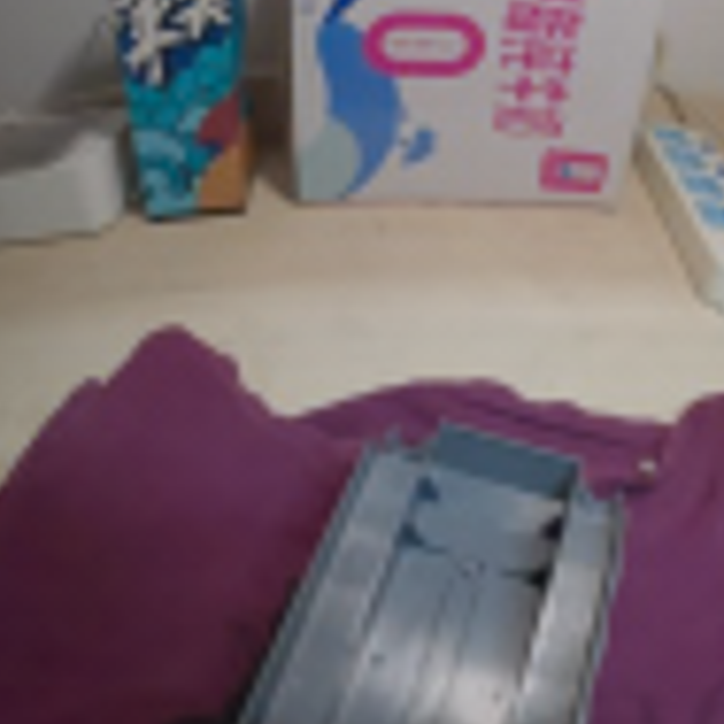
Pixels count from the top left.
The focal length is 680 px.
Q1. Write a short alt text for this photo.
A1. A grey metallic tray-like object rests on purple cloth, with printed boxes standing behind it.

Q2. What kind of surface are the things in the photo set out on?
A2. They are on a pale, wood-look tabletop.

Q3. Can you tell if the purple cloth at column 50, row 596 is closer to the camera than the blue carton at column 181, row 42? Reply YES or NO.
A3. YES

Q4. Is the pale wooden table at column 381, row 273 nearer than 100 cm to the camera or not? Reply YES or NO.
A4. YES

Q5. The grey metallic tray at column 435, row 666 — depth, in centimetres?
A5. roughly 20.2 cm

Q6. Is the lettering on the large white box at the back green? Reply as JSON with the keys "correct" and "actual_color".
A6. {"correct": false, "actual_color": "pink"}

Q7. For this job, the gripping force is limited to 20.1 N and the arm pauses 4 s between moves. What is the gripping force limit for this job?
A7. 20.1 N

